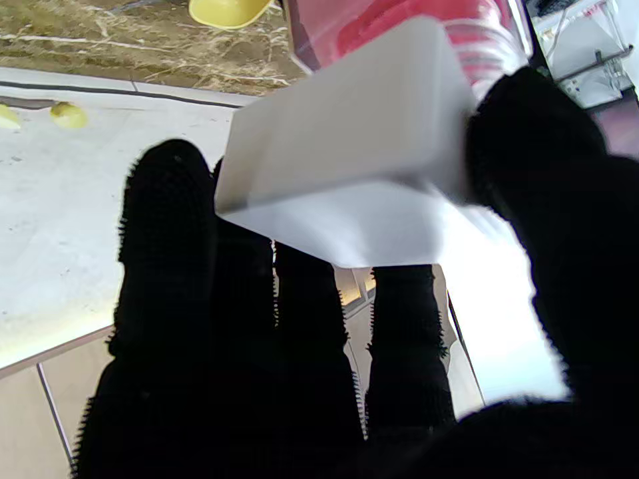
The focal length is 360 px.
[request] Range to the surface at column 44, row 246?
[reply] ~39.2 centimetres
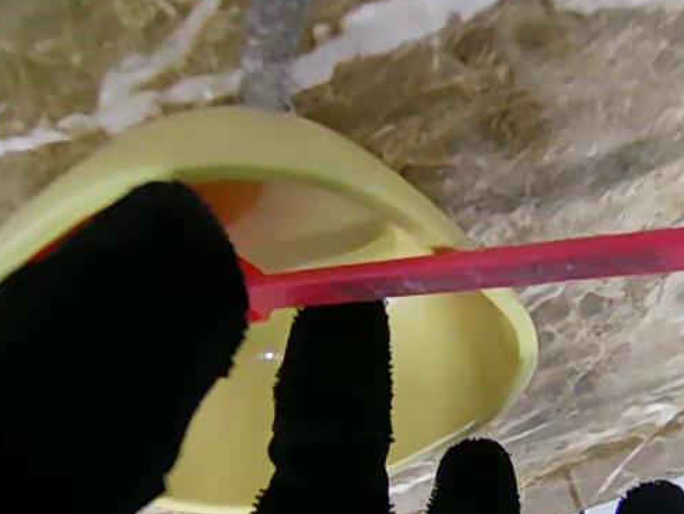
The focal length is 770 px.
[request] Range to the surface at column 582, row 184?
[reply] ~17.2 centimetres
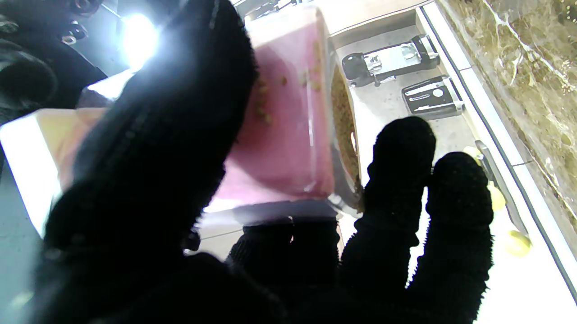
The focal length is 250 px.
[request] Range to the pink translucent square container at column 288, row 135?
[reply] ~7.5 centimetres
